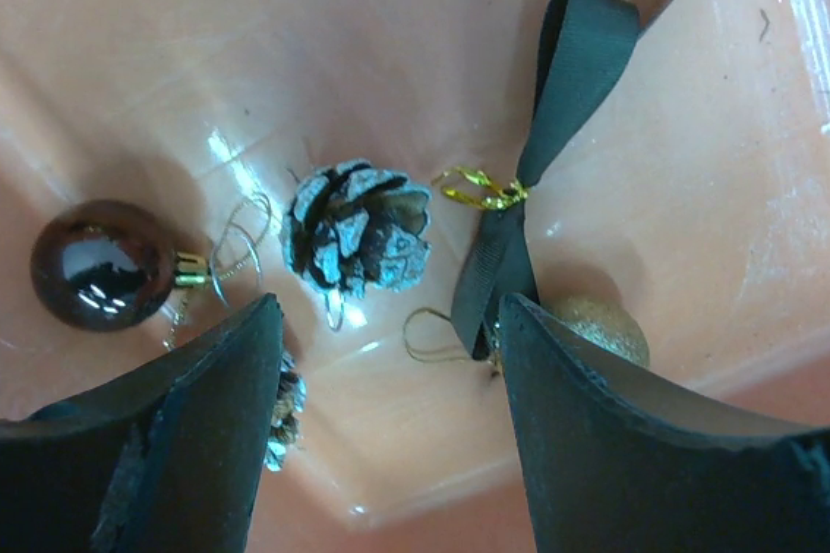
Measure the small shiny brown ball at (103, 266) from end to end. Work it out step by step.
True span ≈ 3.6 cm
Edge pixels: (103, 201), (103, 331)
Span in pixels = 331 − 201 = 130 px
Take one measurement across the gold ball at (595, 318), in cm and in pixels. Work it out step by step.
True span ≈ 2.8 cm
Edge pixels: (557, 299), (647, 345)
Span in pixels = √((647 − 557)² + (345 − 299)²) = 101 px
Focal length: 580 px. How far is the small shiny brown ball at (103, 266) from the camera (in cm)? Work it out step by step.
Distance from the camera = focal length × true span ÷ span in pixels = 580 × 3.6 ÷ 130 = 16.1 cm
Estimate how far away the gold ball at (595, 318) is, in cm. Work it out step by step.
Distance from the camera = focal length × true span ÷ span in pixels = 580 × 2.8 ÷ 101 = 16.1 cm
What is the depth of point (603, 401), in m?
0.079
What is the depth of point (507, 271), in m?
0.168
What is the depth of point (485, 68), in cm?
15.8
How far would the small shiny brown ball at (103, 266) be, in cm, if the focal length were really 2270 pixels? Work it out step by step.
Distance from the camera = focal length × true span ÷ span in pixels = 2270 × 3.6 ÷ 130 = 62.9 cm
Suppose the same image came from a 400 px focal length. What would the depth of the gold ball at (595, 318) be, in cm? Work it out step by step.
Distance from the camera = focal length × true span ÷ span in pixels = 400 × 2.8 ÷ 101 = 11.1 cm
